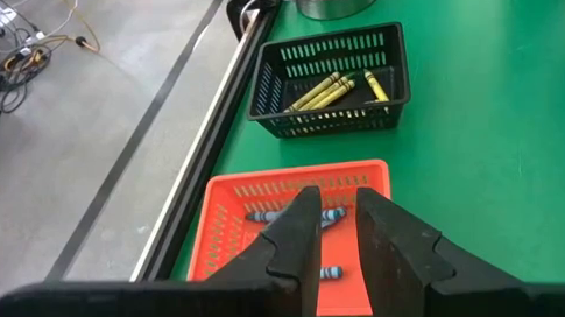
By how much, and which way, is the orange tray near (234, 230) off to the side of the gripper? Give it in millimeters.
That's 74 mm left.
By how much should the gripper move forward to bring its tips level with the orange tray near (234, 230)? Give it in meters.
I'd say 0.193 m.
